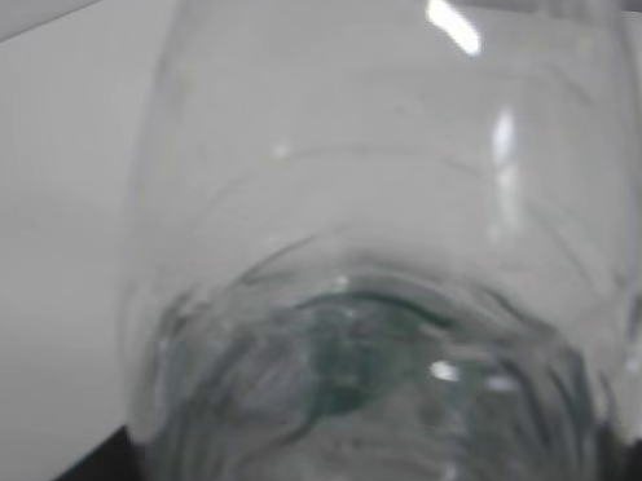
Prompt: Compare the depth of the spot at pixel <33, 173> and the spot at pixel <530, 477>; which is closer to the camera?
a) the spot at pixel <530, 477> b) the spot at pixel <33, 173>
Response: a

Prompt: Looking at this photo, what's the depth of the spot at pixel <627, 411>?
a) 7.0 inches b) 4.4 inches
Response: a

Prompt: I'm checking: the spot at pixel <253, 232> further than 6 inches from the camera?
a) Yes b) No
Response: a

